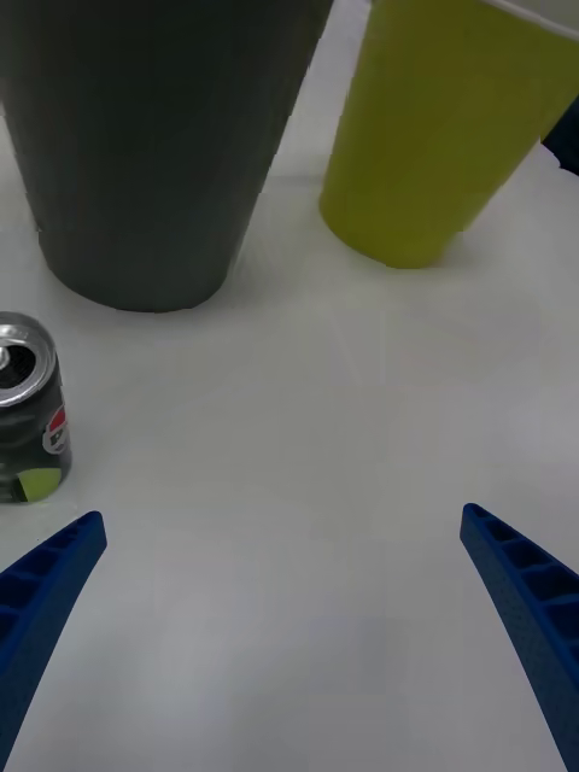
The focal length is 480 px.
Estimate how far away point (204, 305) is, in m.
0.388
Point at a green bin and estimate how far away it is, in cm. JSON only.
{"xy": [445, 133], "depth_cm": 37.4}
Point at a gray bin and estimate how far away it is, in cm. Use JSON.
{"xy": [145, 157], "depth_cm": 25.4}
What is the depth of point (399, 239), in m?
0.465
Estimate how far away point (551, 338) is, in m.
0.503
